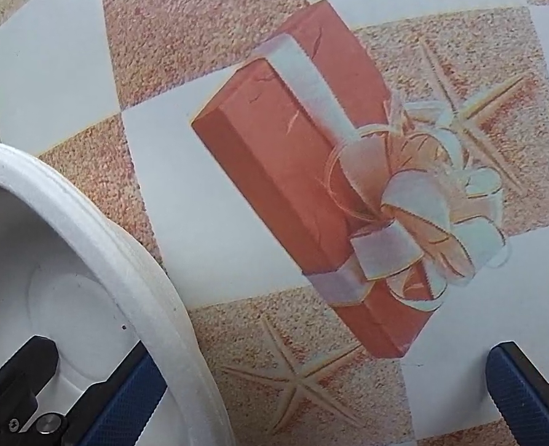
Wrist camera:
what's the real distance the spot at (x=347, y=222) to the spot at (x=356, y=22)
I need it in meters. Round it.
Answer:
roughly 0.05 m
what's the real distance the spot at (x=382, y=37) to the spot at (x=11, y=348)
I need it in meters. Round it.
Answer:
roughly 0.18 m
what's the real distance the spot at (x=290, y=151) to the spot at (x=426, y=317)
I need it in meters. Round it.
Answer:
roughly 0.06 m
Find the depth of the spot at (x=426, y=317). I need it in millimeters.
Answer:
Looks like 95 mm.
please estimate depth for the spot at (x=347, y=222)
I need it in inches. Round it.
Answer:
I'd estimate 4 in.
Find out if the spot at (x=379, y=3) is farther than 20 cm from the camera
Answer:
No
